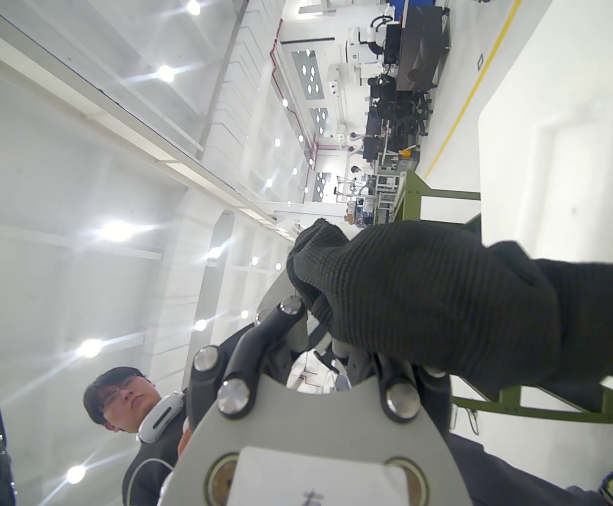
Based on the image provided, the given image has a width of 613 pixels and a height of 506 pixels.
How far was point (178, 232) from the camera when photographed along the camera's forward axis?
405.7 centimetres

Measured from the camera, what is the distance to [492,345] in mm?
75

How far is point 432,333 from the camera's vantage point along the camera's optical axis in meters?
0.076

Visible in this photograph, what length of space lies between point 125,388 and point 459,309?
42.43 inches

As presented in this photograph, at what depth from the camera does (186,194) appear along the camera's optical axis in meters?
4.190

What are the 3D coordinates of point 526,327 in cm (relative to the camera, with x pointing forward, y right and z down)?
(7.4, 7.0, 2.8)

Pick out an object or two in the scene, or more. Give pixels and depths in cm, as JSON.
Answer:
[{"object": "black sleeve", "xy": [431, 297], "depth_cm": 7.8}]

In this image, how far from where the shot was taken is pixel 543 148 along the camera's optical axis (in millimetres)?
338

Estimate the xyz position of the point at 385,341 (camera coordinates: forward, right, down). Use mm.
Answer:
(79, 24, 34)

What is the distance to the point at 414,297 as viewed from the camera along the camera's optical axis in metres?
0.079

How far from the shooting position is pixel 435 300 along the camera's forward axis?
78 millimetres

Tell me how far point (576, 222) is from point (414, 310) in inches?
14.90

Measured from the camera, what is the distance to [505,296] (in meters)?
0.075
